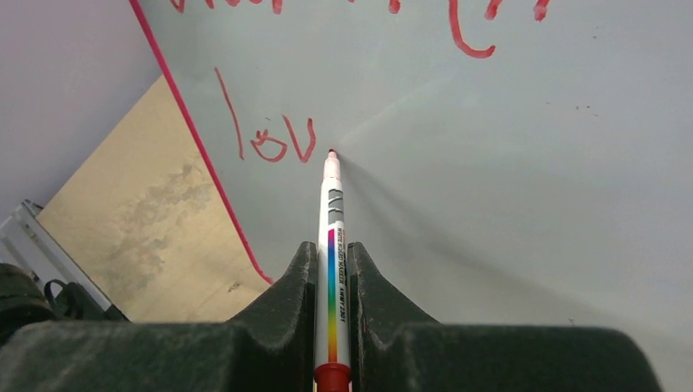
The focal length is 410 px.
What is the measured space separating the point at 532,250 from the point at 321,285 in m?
0.117

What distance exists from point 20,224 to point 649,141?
2.239 feet

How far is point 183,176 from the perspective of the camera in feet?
1.589

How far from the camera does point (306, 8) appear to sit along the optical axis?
0.551ft

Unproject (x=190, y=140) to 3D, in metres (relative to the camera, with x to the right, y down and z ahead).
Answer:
(-0.199, -0.071, 0.513)

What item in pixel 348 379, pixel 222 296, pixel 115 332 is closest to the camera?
pixel 115 332

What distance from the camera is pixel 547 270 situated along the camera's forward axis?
195 millimetres

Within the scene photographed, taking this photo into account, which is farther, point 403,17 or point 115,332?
point 403,17

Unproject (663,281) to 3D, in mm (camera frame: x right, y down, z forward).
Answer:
(133, 36, 169)

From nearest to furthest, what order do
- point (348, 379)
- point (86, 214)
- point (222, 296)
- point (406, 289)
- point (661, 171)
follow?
point (348, 379)
point (661, 171)
point (406, 289)
point (222, 296)
point (86, 214)

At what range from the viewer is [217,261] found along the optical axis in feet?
1.341

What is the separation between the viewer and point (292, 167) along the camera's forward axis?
237mm

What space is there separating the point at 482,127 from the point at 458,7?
0.047 meters

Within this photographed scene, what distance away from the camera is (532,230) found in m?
0.184

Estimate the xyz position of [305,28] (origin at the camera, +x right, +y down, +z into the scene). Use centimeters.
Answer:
(-1.8, -7.2, 17.4)

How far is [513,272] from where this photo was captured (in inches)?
8.12

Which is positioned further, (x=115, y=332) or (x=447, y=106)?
(x=447, y=106)

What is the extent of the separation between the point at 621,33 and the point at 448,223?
0.358 ft

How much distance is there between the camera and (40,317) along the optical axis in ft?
1.002

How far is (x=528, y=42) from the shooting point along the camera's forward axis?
0.449 feet

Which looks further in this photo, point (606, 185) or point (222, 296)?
point (222, 296)

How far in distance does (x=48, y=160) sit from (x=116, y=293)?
25.9 centimetres

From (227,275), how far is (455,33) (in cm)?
32.6
